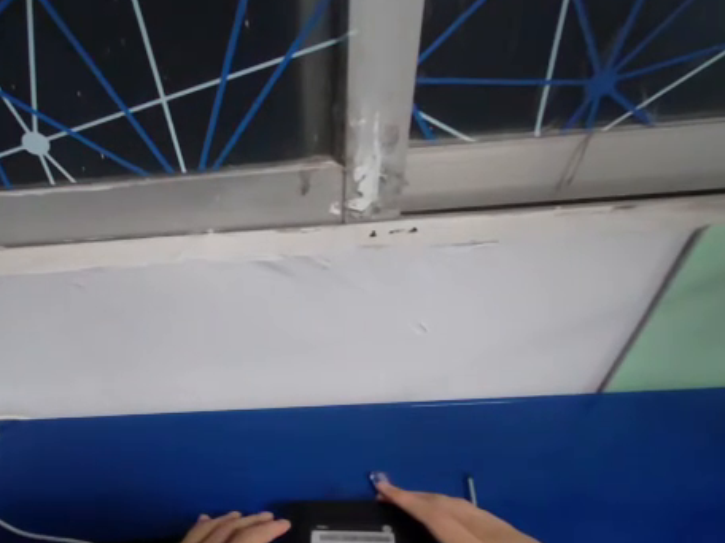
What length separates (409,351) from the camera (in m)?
0.52

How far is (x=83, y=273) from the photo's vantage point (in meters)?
0.40

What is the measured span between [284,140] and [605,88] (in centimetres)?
28.2

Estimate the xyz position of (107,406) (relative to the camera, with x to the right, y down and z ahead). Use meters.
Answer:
(-0.284, 0.195, 0.491)

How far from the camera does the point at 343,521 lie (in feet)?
1.08

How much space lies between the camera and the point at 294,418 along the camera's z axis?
54.8 centimetres

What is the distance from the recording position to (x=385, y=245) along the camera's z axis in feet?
1.46

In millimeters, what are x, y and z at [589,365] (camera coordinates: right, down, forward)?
(228, 133, 571)

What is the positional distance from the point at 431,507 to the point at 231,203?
0.37m

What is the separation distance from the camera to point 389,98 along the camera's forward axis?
45.0 cm

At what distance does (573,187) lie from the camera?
0.57 meters

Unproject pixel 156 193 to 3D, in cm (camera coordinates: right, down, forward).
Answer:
(-18.5, -9.4, 44.6)

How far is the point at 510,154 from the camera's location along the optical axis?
534 mm

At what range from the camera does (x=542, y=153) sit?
55.2 cm
